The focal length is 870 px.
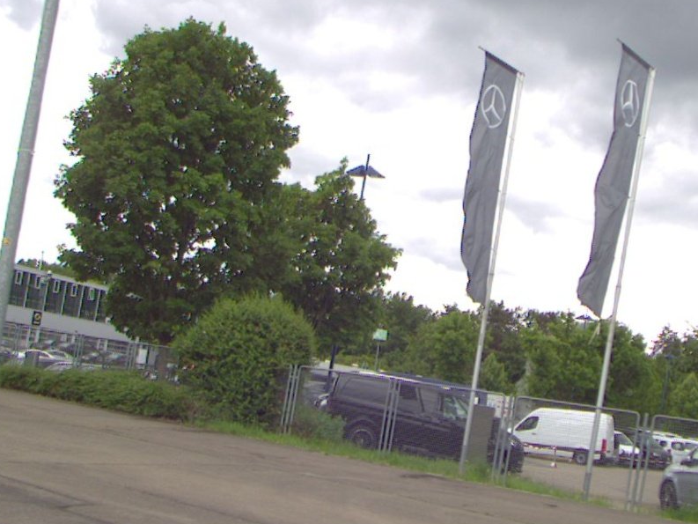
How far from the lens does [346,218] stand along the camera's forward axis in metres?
29.2

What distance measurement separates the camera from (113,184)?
67.8ft

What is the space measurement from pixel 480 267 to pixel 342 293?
11870 mm

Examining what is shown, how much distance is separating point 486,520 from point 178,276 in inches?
602

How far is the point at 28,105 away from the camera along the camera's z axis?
770cm

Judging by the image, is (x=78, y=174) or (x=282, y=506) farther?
(x=78, y=174)

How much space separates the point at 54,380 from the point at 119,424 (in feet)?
18.1

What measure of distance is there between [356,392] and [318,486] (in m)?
6.83

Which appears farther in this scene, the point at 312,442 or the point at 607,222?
the point at 312,442

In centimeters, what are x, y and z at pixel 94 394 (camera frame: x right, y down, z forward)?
(-587, 295, 2004)

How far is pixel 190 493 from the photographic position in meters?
8.72

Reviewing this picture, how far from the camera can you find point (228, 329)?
19.5m

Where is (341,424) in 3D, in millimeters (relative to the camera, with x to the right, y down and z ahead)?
(-147, 3383, 18609)

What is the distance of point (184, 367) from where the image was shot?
67.4ft

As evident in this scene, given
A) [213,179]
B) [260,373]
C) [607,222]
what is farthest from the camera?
[213,179]

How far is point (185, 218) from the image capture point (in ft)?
72.6

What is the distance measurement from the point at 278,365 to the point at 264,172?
585cm

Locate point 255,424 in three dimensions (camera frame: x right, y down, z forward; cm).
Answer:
(-200, 335, 1846)

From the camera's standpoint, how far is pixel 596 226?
14.9 metres

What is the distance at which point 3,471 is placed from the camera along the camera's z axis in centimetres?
844

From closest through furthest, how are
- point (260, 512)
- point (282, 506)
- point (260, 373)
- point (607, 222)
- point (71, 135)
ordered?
point (260, 512) < point (282, 506) < point (607, 222) < point (260, 373) < point (71, 135)

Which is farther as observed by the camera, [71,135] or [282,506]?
[71,135]

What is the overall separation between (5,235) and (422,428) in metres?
10.8
